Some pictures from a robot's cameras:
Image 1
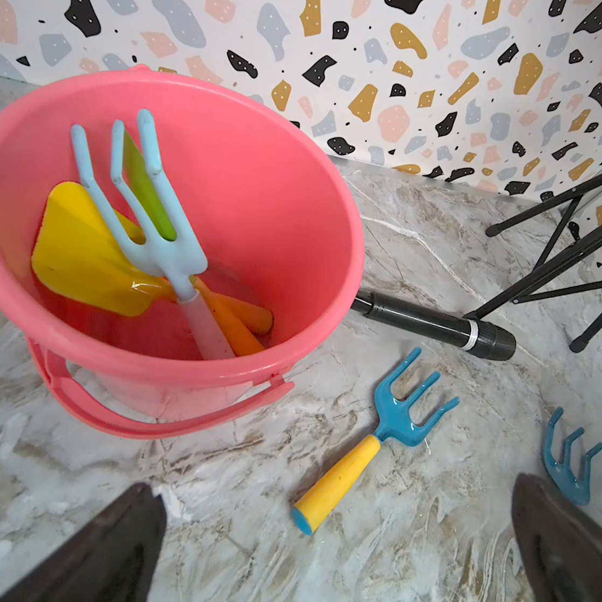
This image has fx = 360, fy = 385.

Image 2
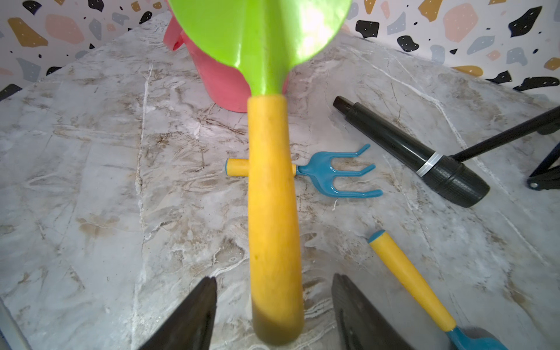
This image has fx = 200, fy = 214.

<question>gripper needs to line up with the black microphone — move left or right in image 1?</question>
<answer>right</answer>
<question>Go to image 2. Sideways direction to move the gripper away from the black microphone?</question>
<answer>left</answer>
